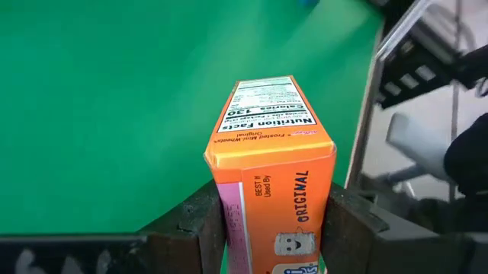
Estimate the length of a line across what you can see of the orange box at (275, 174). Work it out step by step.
Real span ≈ 3.7 cm
Opposite edges: (213, 174), (332, 174)
Span in the image = 332 - 213 = 119 px
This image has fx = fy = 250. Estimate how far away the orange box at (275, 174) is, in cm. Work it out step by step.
Depth = focal length × real span / span in the image = 250 × 3.7 / 119 = 7.8 cm
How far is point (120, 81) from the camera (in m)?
0.263
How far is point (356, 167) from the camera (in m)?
0.377
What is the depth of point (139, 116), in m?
0.263
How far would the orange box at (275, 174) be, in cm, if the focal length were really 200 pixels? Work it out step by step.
Depth = focal length × real span / span in the image = 200 × 3.7 / 119 = 6.2 cm
